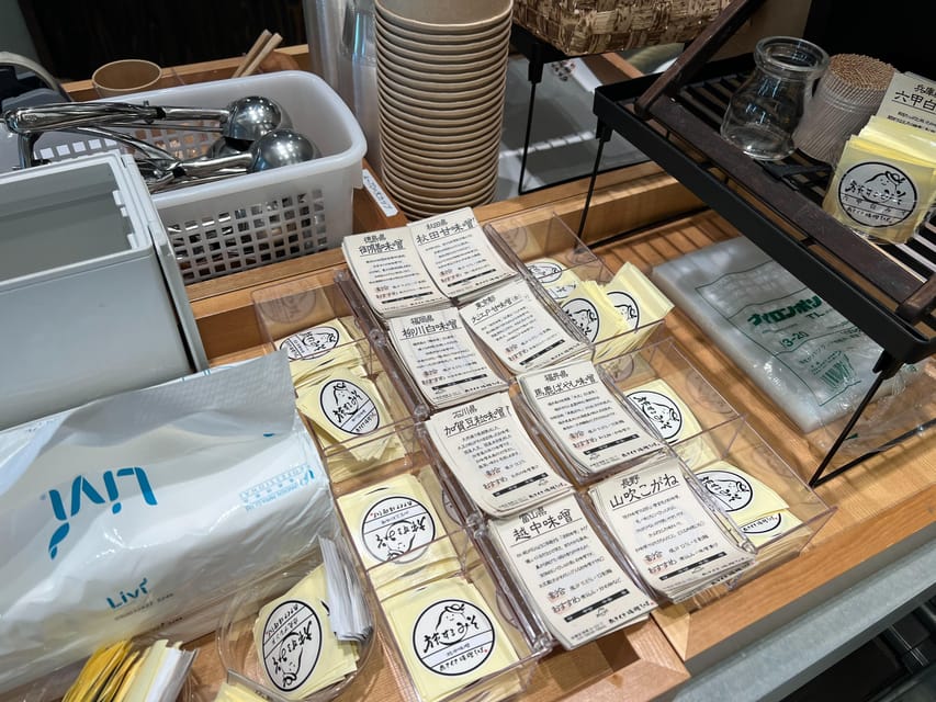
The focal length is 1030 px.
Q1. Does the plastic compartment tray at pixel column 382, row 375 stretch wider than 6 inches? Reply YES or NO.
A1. NO.

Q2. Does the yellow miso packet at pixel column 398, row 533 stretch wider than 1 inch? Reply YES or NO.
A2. YES.

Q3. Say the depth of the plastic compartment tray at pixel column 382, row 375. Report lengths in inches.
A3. ~32.9 inches.

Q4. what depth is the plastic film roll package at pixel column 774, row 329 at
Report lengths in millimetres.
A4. ~912 millimetres.

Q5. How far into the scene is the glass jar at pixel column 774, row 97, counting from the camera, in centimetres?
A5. ~83.9 centimetres.

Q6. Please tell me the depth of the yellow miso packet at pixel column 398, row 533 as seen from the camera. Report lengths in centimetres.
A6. ~75.8 centimetres.

